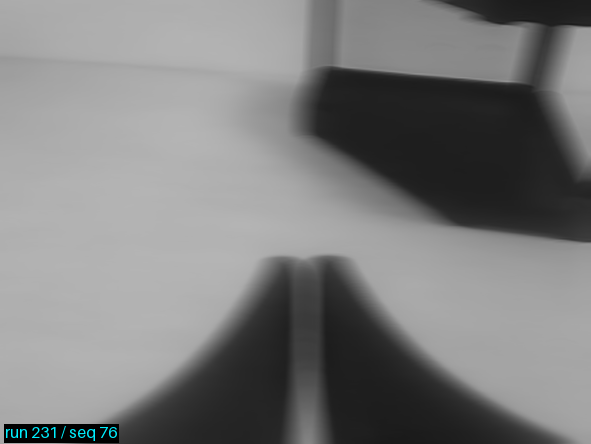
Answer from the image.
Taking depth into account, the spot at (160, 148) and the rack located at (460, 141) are 27.0 centimeters apart.
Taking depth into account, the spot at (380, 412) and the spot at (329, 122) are 51.8 centimeters apart.
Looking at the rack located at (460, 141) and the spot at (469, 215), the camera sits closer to the spot at (469, 215).
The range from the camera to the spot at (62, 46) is 69.9 centimeters.
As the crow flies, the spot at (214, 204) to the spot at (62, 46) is 35.3 centimeters.
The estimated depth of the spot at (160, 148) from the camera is 55.1 centimeters.
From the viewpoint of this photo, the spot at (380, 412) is 6.5 centimeters away.
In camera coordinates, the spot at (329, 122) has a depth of 56.9 centimeters.
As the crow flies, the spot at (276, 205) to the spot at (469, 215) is 14.8 centimeters.
